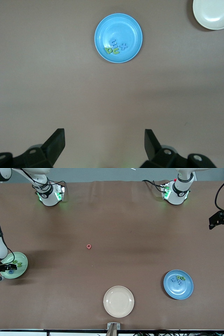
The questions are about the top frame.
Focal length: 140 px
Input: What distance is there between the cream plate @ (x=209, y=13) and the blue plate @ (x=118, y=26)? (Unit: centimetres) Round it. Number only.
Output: 37
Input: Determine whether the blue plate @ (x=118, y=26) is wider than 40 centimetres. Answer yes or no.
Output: no
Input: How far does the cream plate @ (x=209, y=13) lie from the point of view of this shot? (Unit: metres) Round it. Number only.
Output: 0.55
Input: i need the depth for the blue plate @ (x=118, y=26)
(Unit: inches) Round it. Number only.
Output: 23
